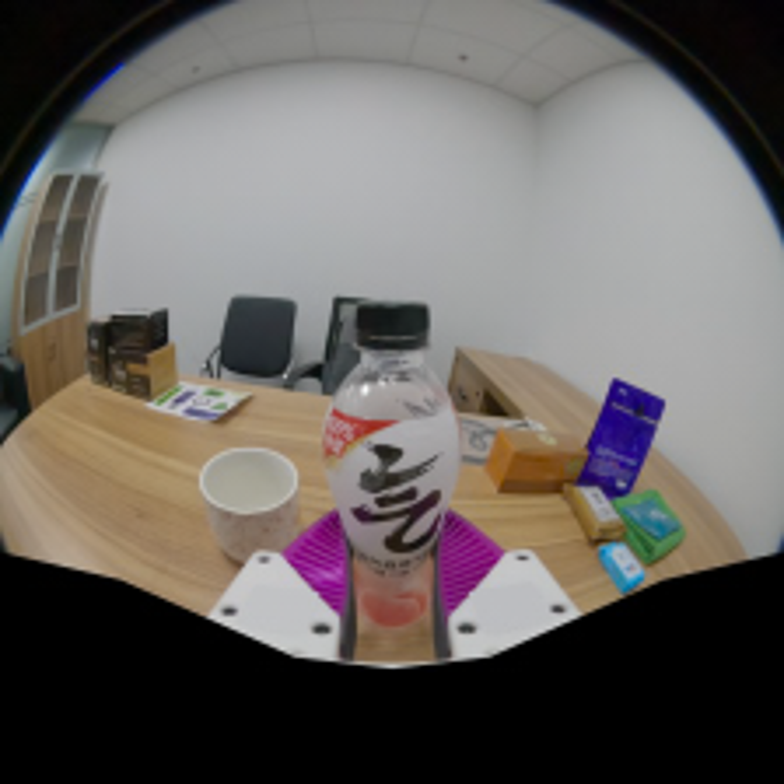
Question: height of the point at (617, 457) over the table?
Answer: 7.0 cm

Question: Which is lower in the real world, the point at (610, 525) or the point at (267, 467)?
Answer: The point at (610, 525)

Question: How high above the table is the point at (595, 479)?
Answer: 2.2 cm

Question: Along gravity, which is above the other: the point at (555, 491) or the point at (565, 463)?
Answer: The point at (565, 463)

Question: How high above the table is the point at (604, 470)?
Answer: 4.2 cm

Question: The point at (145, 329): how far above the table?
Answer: 14.3 cm

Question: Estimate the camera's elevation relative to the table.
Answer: 25.6 cm

